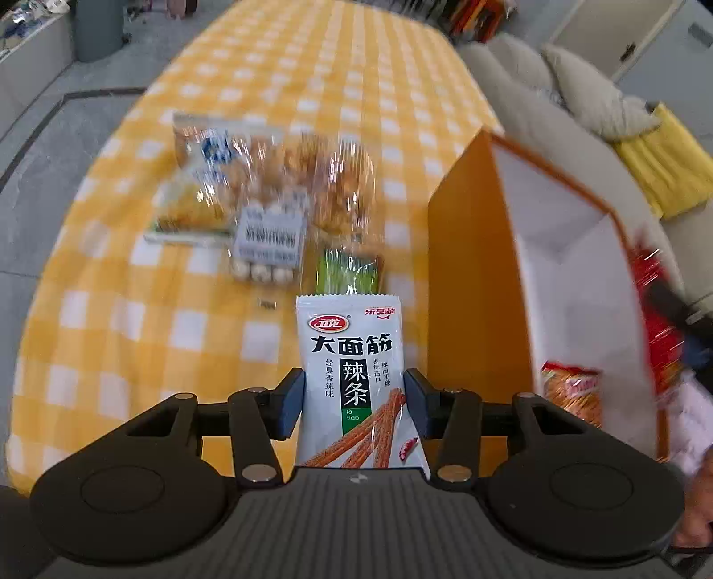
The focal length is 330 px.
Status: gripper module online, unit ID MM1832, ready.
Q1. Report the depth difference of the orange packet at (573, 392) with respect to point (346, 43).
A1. Just about -0.228 m.

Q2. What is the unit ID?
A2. The unit ID is MM1832.

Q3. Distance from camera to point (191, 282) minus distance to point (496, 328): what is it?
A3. Around 0.037 m, I think.

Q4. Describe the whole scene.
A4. A table covered with a yellow and white checked cloth holds a group of clear packages and an open orange-sided box with a white interior. In front, a black two-fingered gripper holds a white snack packet, while another person's hand and a dark device are partly visible at the right edge. A sofa with cushions and a grey floor are in the background.

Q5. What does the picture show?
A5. A black gripper holds a white snack packet over a table with a yellow checked cloth, several other packets and an open box.

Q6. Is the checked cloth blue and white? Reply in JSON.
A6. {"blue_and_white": false, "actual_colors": ["yellow", "white"]}

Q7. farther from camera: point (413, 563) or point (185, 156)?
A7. Point (185, 156) lies farther out.

